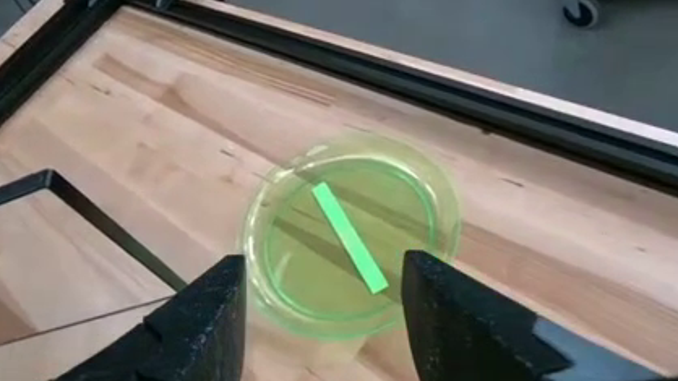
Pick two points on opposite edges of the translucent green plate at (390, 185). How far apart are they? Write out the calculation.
True size ≈ 15.8 cm
Edge pixels: (276, 319), (414, 150)
Apparent size = √((414 − 276)² + (319 − 150)²) = 218 px
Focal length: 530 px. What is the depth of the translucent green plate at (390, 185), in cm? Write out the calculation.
Distance from the camera = focal length × true size / apparent size = 530 × 15.8 / 218 = 38.4 cm
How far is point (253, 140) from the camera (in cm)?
45.8
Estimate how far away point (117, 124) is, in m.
0.55
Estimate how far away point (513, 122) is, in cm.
35.6
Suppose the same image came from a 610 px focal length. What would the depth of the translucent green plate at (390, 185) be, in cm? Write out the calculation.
Distance from the camera = focal length × true size / apparent size = 610 × 15.8 / 218 = 44.2 cm
